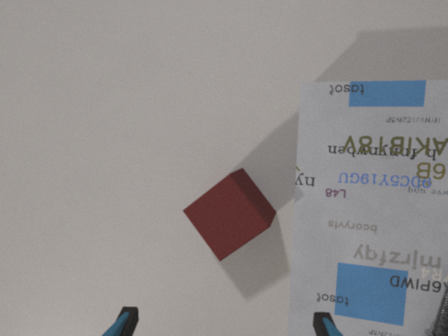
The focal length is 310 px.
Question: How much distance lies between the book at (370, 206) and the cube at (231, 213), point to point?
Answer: around 85 millimetres

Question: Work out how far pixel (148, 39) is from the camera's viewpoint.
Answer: around 246 millimetres

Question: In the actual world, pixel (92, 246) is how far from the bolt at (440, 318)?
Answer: around 261 millimetres

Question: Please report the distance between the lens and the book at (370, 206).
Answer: around 191 millimetres

